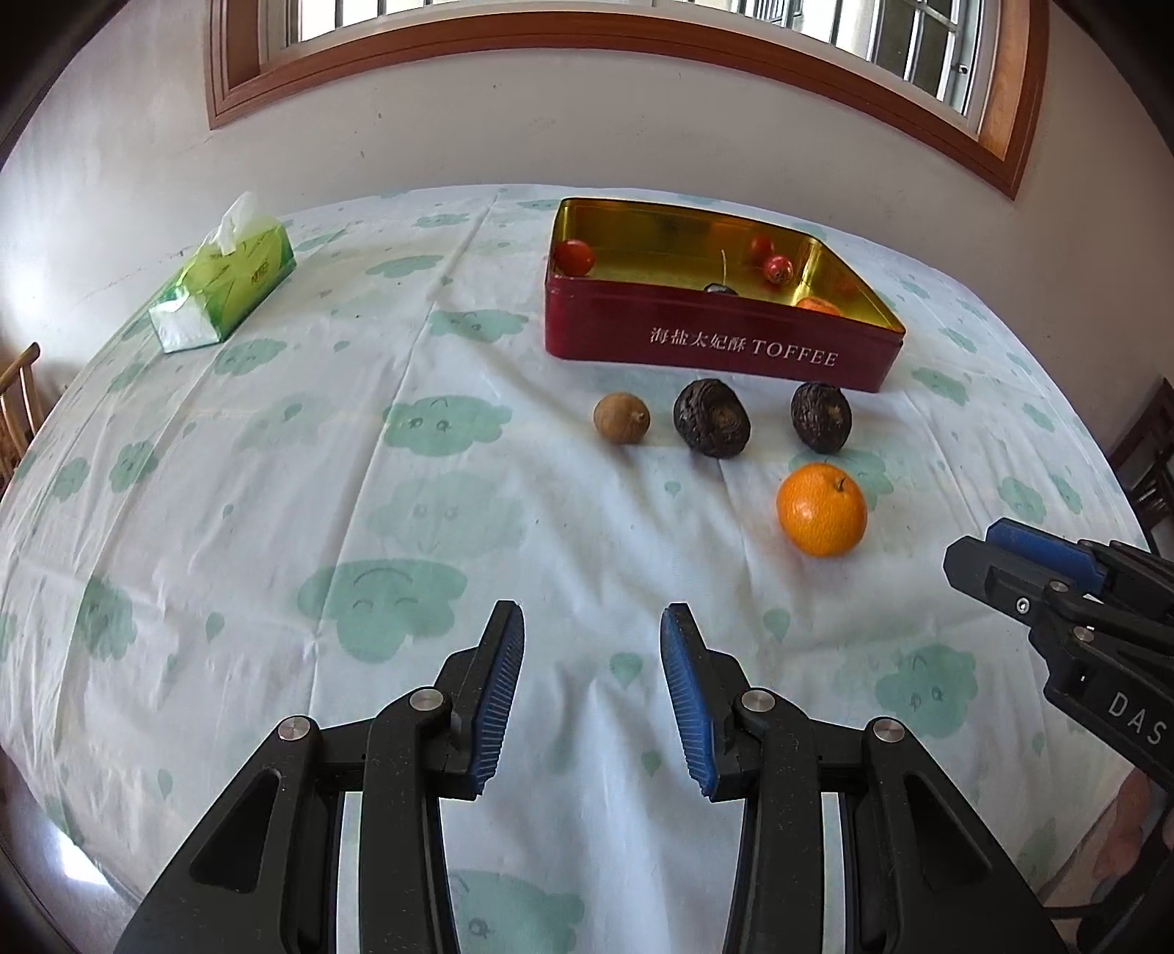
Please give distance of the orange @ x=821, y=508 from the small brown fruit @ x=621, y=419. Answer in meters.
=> 0.094 m
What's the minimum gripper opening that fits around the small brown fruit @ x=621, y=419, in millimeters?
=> 26 mm
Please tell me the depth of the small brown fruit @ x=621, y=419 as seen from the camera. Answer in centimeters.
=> 19.8 cm
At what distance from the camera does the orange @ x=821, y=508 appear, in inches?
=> 6.5 in
